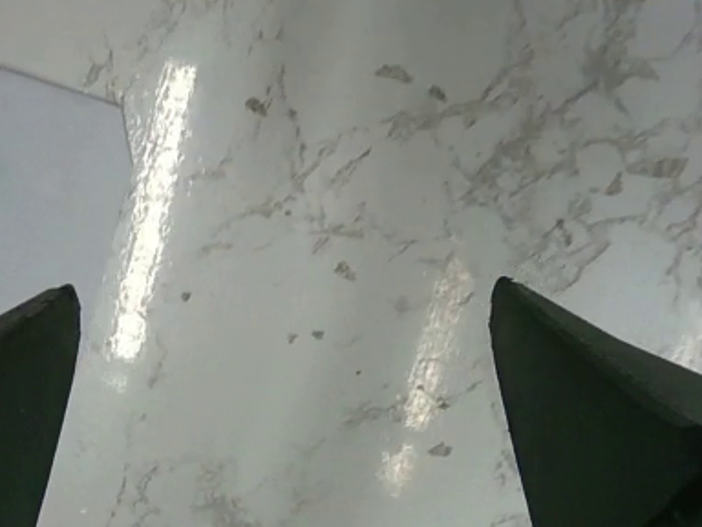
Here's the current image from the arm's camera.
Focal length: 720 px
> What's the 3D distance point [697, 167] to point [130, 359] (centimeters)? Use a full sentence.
A string stretched from point [697, 167] to point [130, 359] would measure 27.6 centimeters.
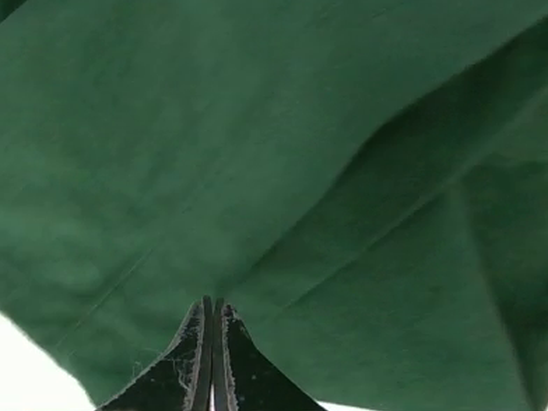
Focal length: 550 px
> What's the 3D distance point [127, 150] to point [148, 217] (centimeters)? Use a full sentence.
A string stretched from point [127, 150] to point [148, 217] would measure 1.9 centimeters.
